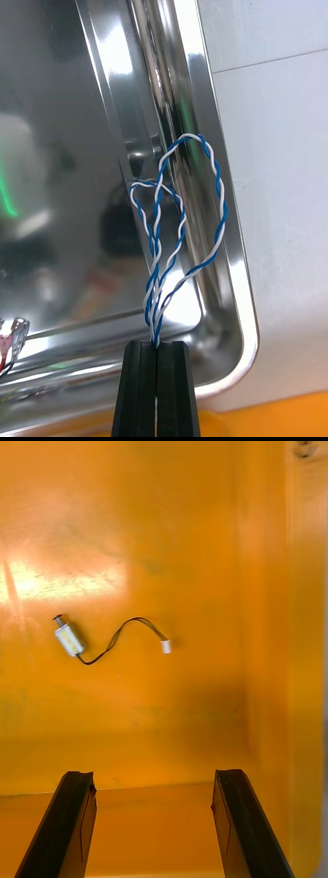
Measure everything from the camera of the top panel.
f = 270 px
Of the point at 209,70 and the point at 93,84, the camera is closer to the point at 209,70.
Measured from the camera, the metal tray at pixel 229,232 is 14.9 cm away.
The scene depth at the point at 222,387 is 16.9 cm.
Along the camera's viewing axis, the point at 17,65 is 15.2 cm out.
Looking at the point at 65,79 and the point at 132,302, the one further back is the point at 132,302.
Looking through the camera, the point at 266,161 is about 17.1 cm away.
